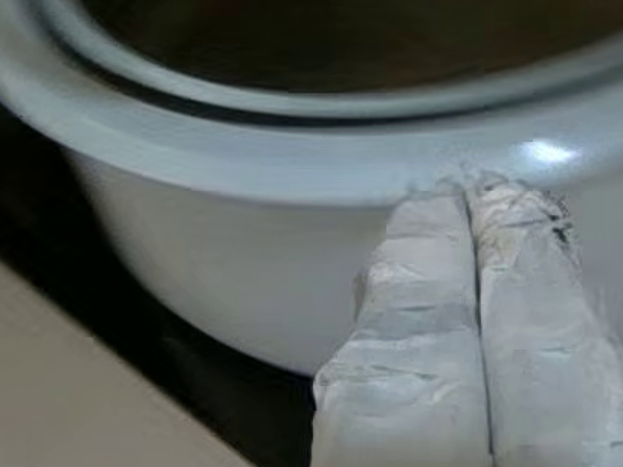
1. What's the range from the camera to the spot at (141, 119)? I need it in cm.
29.1 cm
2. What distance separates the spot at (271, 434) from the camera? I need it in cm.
35.3 cm
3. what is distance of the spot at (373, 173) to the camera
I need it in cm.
26.1 cm
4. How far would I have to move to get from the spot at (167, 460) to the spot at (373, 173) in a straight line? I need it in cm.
15.1 cm
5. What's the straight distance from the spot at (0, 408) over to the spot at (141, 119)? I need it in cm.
15.4 cm
